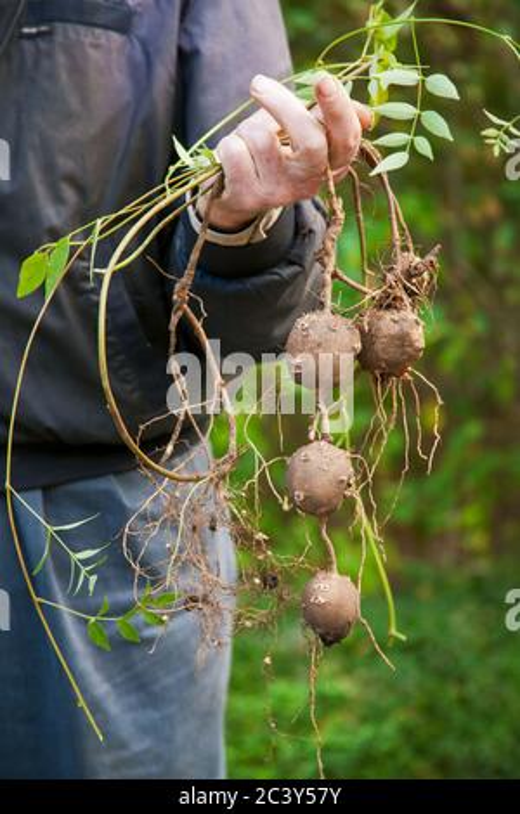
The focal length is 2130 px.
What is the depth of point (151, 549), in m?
1.692
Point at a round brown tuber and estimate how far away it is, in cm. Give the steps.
Location: (319, 478)
Edges: (311, 513), (328, 442)
Size in the image = sqrt((328 - 311)^2 + (513 - 442)^2) = 73 px
Physical size: about 4.5 cm
Depth = focal length * physical size / size in the image = 2130 * 4.5 / 73 = 131.3 cm
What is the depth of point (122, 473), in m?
1.699
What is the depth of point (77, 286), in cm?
162.3
